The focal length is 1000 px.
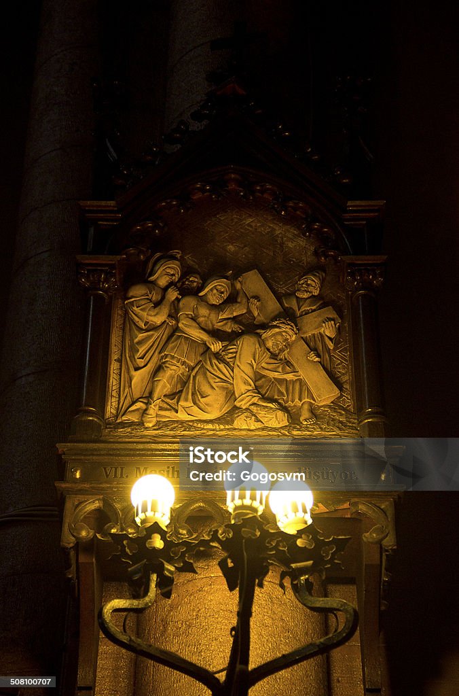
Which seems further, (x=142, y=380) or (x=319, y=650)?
(x=142, y=380)

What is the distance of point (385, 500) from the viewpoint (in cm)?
527

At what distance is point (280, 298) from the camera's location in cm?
654

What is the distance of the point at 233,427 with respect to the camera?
5965mm

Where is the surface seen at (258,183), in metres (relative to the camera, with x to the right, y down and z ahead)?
(0.20, -1.13, 6.86)

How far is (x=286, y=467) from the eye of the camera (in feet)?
18.0

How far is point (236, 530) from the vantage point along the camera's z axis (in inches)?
181

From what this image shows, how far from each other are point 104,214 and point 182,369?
1.22 m

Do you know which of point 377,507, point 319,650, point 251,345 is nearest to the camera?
point 319,650

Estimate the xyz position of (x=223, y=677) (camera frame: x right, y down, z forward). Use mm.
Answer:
(-33, 1875, 5684)

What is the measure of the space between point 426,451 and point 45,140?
458cm

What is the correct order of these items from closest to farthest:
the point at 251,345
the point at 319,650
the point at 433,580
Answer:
the point at 319,650, the point at 251,345, the point at 433,580

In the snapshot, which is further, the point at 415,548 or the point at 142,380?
the point at 415,548

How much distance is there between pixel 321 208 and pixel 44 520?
297cm

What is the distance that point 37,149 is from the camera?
9516 millimetres

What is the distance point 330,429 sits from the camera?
5.91 meters

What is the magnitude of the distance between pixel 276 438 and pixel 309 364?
0.69 meters

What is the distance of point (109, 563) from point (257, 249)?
2.33 meters

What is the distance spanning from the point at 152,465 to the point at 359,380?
141cm

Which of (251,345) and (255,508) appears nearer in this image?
(255,508)

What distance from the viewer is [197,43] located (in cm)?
924

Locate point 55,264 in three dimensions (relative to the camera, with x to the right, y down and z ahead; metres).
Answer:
(-1.49, -0.72, 8.55)

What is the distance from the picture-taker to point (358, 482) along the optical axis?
5.32m
